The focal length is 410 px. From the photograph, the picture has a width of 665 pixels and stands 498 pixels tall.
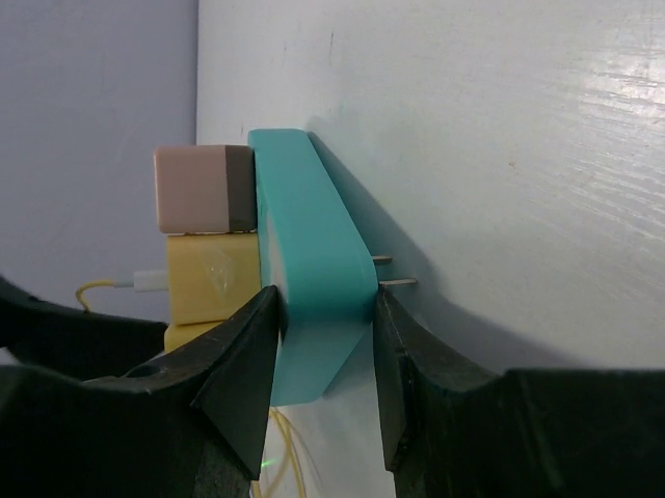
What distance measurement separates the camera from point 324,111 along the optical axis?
205 mm

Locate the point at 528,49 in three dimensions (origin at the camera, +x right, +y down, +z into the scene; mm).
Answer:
(47, -50, 102)

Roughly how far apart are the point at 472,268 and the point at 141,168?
524 mm

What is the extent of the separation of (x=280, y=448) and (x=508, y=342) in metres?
0.242

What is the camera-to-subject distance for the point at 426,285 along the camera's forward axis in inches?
5.63

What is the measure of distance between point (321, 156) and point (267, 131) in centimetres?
3.0

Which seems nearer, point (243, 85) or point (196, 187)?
point (196, 187)

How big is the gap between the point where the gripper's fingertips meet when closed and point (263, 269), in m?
0.040

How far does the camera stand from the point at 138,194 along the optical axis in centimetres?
54.7

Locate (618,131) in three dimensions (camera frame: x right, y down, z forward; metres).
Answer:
(0.058, -0.024, 0.085)

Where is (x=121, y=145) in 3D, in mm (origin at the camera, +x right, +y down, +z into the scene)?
(-279, -129, 514)

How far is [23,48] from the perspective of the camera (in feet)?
1.421

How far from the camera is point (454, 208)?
0.129m

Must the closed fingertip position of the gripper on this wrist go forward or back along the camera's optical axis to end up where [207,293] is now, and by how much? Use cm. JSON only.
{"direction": "forward", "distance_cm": 3.7}

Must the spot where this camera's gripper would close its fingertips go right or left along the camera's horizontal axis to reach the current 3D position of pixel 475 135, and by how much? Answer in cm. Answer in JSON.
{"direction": "right", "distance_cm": 4.5}

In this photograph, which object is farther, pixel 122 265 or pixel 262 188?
pixel 122 265

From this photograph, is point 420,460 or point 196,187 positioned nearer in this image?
point 420,460

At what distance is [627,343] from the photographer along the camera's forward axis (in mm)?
86

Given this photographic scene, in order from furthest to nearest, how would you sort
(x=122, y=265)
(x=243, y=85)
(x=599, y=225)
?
(x=122, y=265), (x=243, y=85), (x=599, y=225)

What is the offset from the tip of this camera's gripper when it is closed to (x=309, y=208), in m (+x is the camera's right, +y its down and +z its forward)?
(-0.007, -0.033, 0.004)

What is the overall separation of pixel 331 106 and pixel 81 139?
0.432 m

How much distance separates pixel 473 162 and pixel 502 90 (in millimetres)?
21

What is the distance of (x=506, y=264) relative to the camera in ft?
0.368

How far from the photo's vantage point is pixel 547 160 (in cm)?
10.0

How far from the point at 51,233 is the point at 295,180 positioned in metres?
0.494

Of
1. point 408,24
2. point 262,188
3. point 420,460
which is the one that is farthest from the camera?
point 262,188

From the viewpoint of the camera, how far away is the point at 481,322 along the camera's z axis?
0.122m
